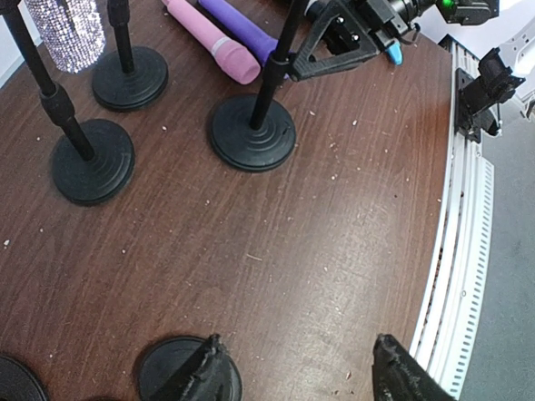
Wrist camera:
Q: Picture this frame reflected across its vertical center line. On which side of the glitter microphone at <71, 11>, left or right, does the pink microphone at <232, 56> land?
(A) left
(B) right
A: A
Q: Moving the pink microphone at <232, 56> only sideways to close the gap with the glitter microphone at <71, 11>, does it go right or left?
(A) right
(B) left
A: B
Q: In the camera image, if the gripper moves a little to the right, is it moving toward or away from the purple microphone at <251, 35>?
(A) toward
(B) away from
A: B
Q: Relative to the purple microphone at <251, 35>, does the glitter microphone at <71, 11> belong to the foreground or the background of the shot?
(A) the background
(B) the foreground
A: B
